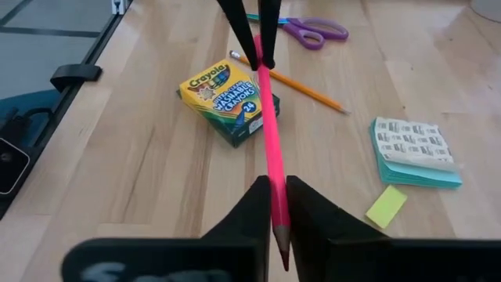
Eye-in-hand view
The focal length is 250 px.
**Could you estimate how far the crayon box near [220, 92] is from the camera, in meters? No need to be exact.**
I'd say 0.29 m.

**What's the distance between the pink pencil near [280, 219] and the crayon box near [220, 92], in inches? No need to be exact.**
Roughly 9 in.

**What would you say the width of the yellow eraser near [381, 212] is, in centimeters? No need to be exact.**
About 2 cm, judging by the image.

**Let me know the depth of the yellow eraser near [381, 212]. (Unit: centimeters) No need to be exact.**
It's 23 cm away.

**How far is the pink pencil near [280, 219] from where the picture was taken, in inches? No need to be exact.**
4 in from the camera.

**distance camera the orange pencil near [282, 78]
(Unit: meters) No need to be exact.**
Maybe 0.34 m.

